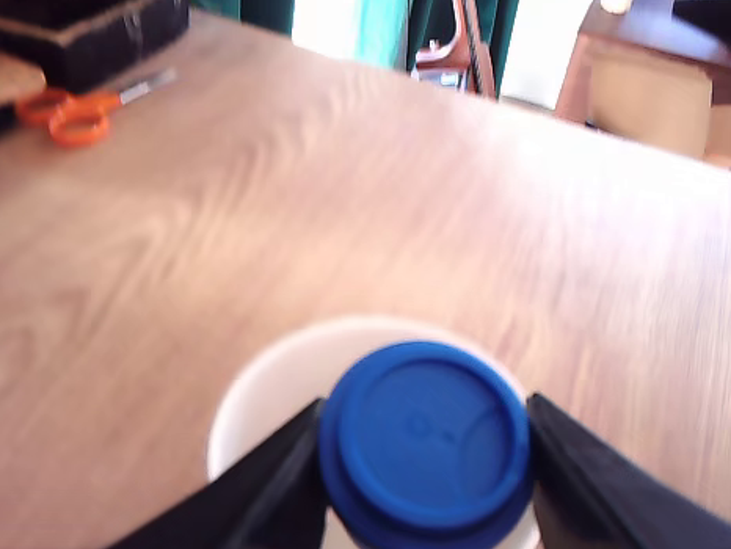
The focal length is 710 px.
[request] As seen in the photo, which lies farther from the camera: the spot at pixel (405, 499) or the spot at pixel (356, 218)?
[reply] the spot at pixel (356, 218)
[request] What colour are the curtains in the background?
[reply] Green or teal
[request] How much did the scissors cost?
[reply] Can't tell from the photo
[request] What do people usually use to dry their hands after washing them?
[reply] A towel
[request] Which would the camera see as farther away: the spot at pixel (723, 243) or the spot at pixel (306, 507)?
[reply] the spot at pixel (723, 243)
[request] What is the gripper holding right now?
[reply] It is holding a round blue object that looks like a cap or lid.
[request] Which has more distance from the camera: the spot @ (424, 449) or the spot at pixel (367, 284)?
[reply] the spot at pixel (367, 284)
